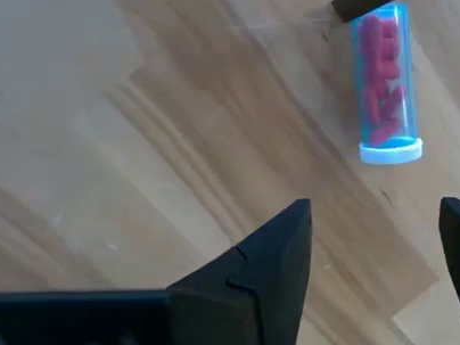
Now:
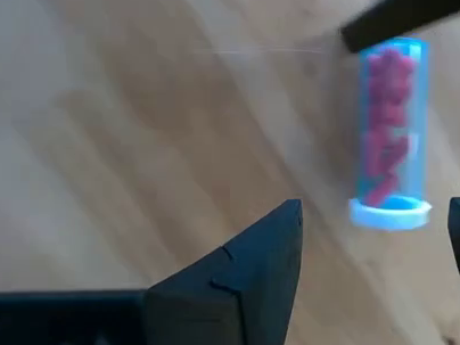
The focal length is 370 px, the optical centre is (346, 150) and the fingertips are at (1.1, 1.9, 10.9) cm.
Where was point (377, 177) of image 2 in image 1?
[378, 122]
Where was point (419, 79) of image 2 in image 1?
[404, 37]
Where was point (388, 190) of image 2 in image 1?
[390, 131]
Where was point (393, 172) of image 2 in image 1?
[395, 116]
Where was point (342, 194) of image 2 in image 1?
[356, 138]
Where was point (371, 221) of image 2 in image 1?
[379, 159]
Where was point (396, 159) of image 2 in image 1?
[393, 106]
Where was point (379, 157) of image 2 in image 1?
[378, 106]
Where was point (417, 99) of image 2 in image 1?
[404, 54]
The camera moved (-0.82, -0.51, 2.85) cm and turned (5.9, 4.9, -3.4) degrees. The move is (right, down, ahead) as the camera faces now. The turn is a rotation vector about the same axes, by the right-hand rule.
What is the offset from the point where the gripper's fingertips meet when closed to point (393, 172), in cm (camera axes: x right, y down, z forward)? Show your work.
Same point in image 1: (395, 116)
Lens distortion: small
Corrected for the turn = (395, 116) rotated by (-5.9, -4.9, 3.4) degrees = (364, 156)
Shift in x = 364 − 393 = -29 px
Pixels from centre = 364 − 346 = 18 px
Depth = (focal length × move right − pixels from centre × move ahead) / shift = (370 × (-0.82) − 18 × 2.85) / (-29) = (-303.4 − 51.3) / (-29) = -354.7 / (-29) = 12.2 cm
Right of the camera = (x − centre x) × depth / focal length = (393 − 346) × 12.2 / 370 = 1.5 cm
Down from the camera = (y − centre y) × depth / focal length = (172 − 150) × 12.2 / 370 = 0.7 cm
Offset = (right, down, depth) − fingertips = (1.5, 0.7, 12.2) − (1.1, 1.9, 10.9) = (0.4, -1.2, 1.3) cm
Is that point where the fingertips would close? no
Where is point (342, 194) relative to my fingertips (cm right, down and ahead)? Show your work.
Same point in image 1: (356, 138)
Lens distortion: small
Corrected for the turn = (356, 138) rotated by (-5.9, -4.9, 3.4) degrees = (324, 176)
Shift in x = 324 − 342 = -18 px
Pixels from centre = 324 − 346 = -22 px
Depth = (focal length × move right − pixels from centre × move ahead) / shift = (370 × (-0.82) − (-22) × 2.85) / (-18) = (-303.4 − (-62.7)) / (-18) = -240.7 / (-18) = 13.4 cm
Right of the camera = (x − centre x) × depth / focal length = (342 − 346) × 13.4 / 370 = -0.1 cm
Down from the camera = (y − centre y) × depth / focal length = (194 − 150) × 13.4 / 370 = 1.6 cm
Offset = (right, down, depth) − fingertips = (-0.1, 1.6, 13.4) − (1.1, 1.9, 10.9) = (-1.2, -0.3, 2.5) cm
Is that point where the fingertips would close? no
